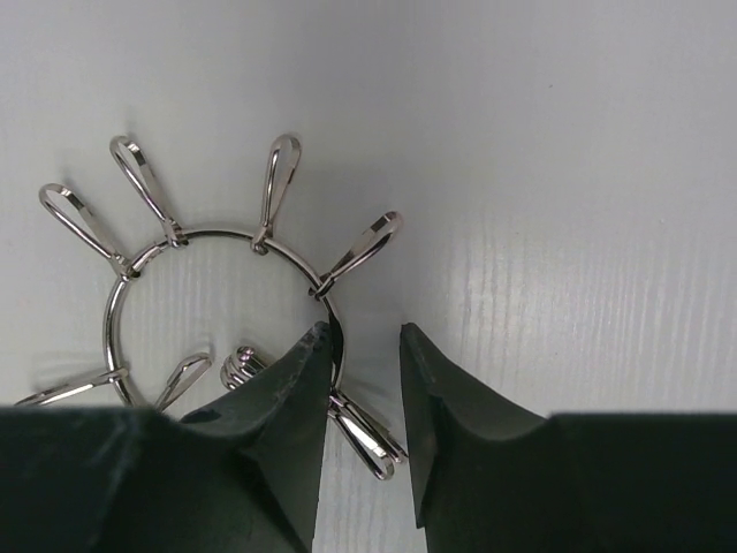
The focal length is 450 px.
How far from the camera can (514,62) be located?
134mm

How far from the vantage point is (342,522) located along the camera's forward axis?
0.164m

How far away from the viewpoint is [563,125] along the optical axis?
0.136 m

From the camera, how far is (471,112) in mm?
137

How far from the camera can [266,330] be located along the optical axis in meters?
0.152

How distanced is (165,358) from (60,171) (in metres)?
0.071

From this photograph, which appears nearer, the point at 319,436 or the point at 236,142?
the point at 319,436

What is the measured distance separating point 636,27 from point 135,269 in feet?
0.569

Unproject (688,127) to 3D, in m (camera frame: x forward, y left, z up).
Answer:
(0.135, -0.097, 0.046)

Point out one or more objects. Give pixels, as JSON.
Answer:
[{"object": "ring wire", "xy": [219, 228]}]

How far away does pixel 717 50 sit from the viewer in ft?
0.429

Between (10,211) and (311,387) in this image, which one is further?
(10,211)

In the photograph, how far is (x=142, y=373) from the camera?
15.7 cm

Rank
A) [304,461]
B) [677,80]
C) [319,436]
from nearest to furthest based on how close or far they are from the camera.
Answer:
[304,461] → [319,436] → [677,80]

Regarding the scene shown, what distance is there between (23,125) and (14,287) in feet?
0.180

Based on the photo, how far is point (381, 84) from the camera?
13.7 cm

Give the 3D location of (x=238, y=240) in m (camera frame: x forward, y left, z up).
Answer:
(0.147, 0.043, 0.013)

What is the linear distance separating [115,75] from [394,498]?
170mm
